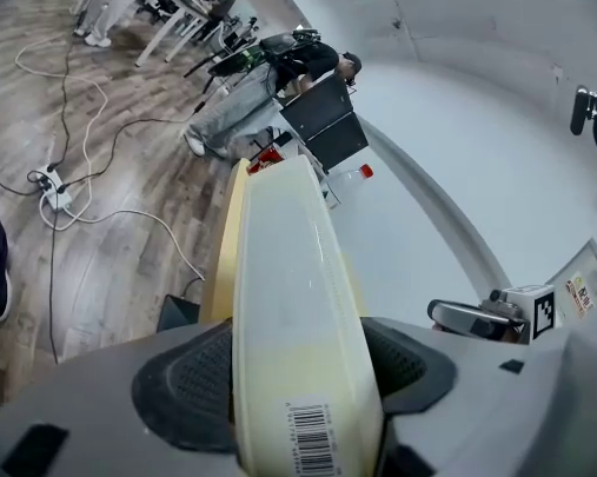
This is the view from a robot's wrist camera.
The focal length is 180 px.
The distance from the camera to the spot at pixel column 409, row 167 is 1.381 metres.
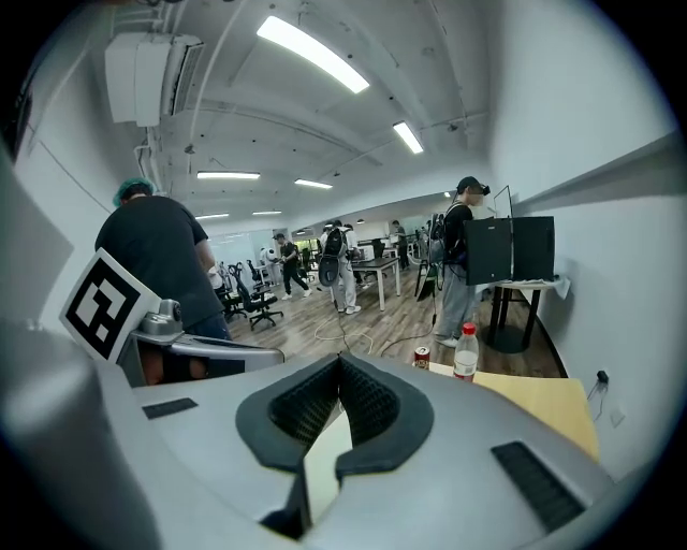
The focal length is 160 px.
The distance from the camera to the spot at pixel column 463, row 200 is 1.142 metres.
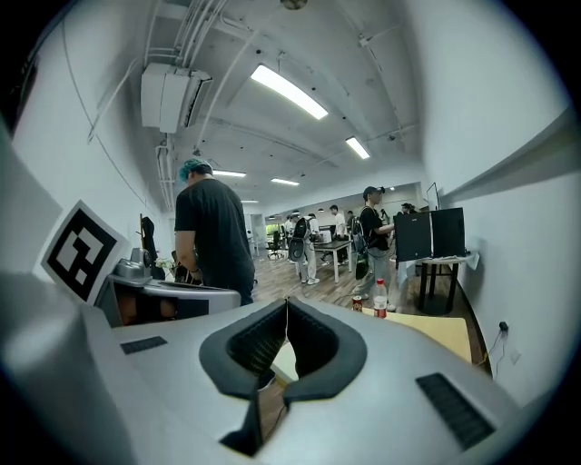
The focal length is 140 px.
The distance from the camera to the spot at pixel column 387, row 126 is 2.312 metres.
